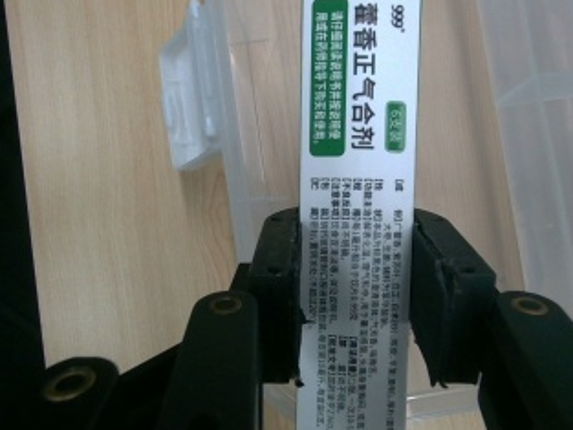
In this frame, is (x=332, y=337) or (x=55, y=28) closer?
(x=332, y=337)

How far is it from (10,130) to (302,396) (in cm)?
34.0

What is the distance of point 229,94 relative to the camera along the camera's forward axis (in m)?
0.18

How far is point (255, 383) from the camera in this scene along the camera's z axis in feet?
0.18

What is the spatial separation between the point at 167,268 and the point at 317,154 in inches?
7.96

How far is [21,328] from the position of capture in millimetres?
339

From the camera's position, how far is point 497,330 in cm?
6.6

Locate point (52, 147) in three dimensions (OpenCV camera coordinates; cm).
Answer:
(-15.7, -4.5, 27.9)

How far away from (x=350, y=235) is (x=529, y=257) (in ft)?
0.73

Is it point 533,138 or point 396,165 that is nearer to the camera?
point 396,165

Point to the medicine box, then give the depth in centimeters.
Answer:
[357, 132], 9.3 centimeters

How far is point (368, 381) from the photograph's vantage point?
0.10 metres

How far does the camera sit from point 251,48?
276mm

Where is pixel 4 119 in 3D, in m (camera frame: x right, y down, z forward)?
(-0.221, -0.075, 0.330)

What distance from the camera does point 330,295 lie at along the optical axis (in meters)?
0.10

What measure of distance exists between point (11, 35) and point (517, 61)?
0.35 meters

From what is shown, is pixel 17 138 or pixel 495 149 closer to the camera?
pixel 495 149

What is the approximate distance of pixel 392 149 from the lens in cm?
9.2
